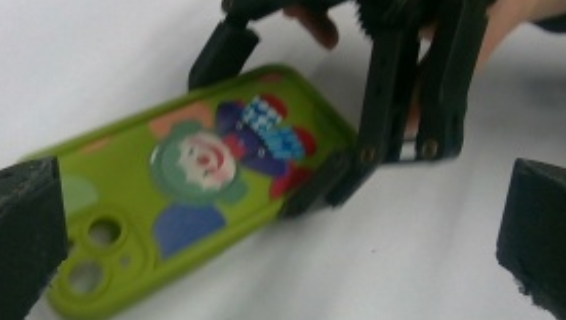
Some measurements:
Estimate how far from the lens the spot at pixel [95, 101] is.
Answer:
Approximately 22 cm.
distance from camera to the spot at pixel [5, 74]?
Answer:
Approximately 22 cm.
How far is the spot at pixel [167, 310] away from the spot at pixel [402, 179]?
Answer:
Approximately 13 cm.
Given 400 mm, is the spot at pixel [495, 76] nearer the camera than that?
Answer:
Yes.
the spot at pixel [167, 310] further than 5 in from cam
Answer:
Yes.
